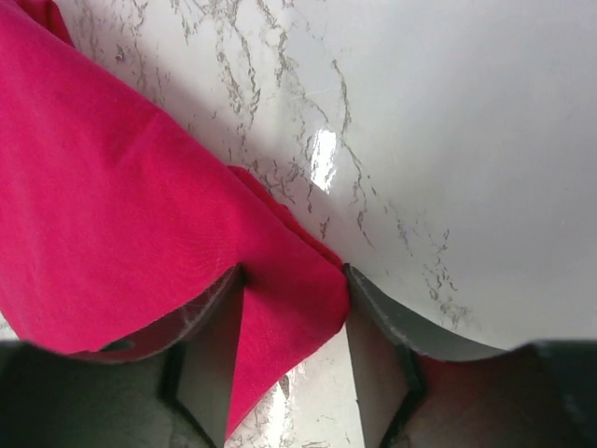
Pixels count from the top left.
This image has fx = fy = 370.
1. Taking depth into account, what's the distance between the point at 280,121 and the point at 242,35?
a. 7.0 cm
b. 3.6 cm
b
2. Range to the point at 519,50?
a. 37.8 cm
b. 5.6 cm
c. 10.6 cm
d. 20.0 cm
c
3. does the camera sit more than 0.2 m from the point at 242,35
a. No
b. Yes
a
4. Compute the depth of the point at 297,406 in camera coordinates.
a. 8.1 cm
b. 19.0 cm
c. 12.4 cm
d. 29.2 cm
b
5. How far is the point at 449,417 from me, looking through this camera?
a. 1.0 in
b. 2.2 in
b
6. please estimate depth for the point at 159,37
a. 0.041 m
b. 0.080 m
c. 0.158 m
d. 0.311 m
c
